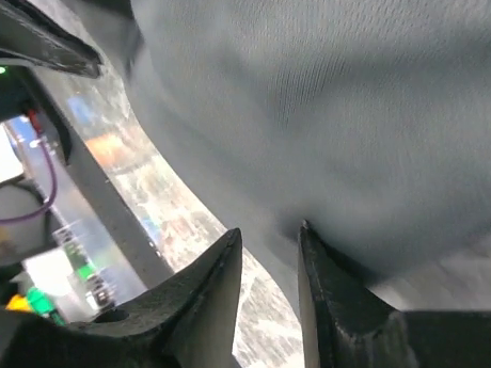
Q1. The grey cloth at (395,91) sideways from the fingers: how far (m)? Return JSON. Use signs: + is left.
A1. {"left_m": -0.03}

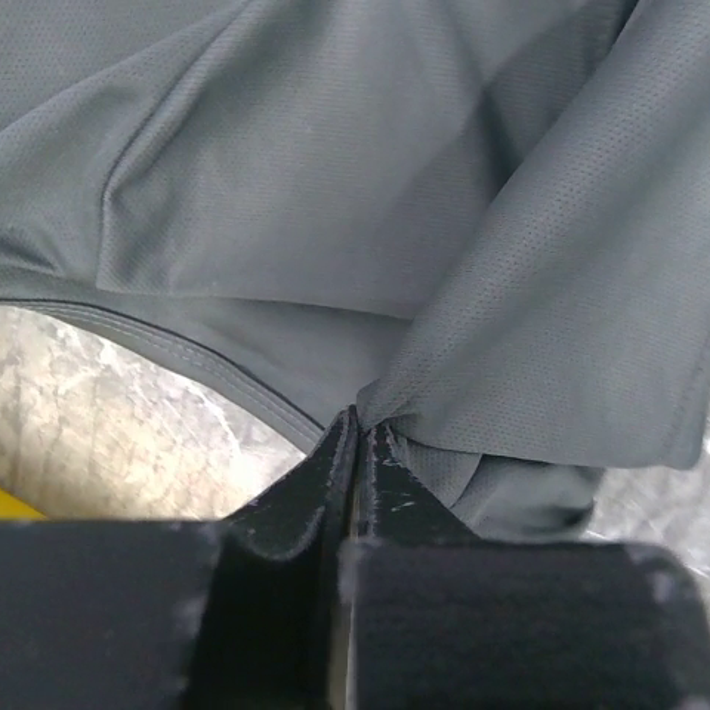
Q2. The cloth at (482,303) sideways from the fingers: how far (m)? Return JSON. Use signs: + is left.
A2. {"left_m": -0.03}

